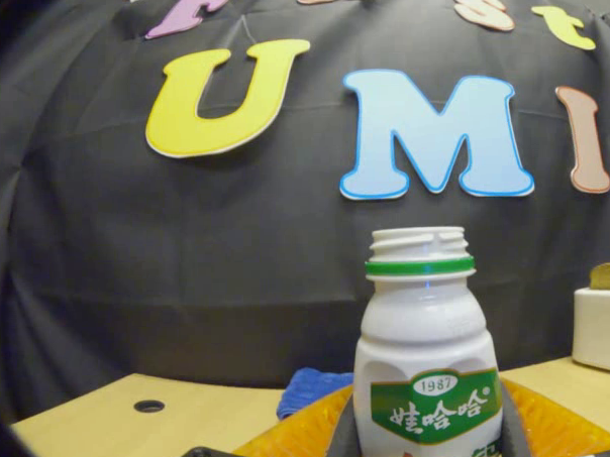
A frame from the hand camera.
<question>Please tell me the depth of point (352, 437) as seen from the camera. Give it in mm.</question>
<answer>Roughly 103 mm.</answer>
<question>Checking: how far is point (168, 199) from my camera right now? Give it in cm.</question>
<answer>Roughly 49.2 cm.</answer>
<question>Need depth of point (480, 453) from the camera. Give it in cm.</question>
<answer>Roughly 8.1 cm.</answer>
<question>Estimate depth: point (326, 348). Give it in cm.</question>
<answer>Roughly 42.5 cm.</answer>
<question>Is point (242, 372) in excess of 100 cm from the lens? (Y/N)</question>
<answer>N.</answer>
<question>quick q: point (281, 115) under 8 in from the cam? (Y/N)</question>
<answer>N.</answer>
